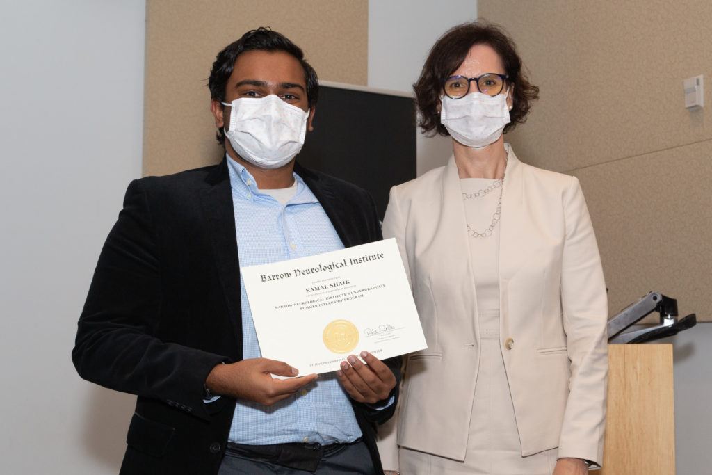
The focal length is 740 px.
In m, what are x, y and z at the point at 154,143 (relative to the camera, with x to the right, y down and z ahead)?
(-0.97, -0.45, 3.53)

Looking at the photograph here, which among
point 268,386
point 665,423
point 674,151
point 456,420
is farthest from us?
point 674,151

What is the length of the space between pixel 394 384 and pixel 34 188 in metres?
2.34

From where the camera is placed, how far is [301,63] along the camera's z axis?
2.01 m

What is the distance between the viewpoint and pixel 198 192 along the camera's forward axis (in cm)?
175

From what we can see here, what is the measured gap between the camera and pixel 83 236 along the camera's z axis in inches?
134

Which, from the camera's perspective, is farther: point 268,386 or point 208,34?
point 208,34

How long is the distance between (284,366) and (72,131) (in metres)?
2.38

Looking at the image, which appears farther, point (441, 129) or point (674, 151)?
point (674, 151)

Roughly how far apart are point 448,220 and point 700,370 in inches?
66.8

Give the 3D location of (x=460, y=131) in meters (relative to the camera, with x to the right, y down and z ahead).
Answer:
(0.30, -0.30, 2.11)

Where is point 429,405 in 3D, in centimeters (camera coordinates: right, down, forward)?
(19, 43, 190)

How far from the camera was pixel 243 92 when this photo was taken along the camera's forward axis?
1923 mm

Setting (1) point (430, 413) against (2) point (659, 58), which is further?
(2) point (659, 58)

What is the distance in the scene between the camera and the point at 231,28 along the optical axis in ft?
12.3

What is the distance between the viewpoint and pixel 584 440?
1759 millimetres

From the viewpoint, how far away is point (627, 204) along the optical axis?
3.41 m

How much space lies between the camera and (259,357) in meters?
1.51

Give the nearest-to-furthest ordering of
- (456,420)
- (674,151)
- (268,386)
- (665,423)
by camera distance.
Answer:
(268,386) < (456,420) < (665,423) < (674,151)

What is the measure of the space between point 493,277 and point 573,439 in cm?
44

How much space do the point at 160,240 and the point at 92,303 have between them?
198mm

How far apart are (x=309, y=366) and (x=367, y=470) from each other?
347 millimetres

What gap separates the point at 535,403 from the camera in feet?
5.98
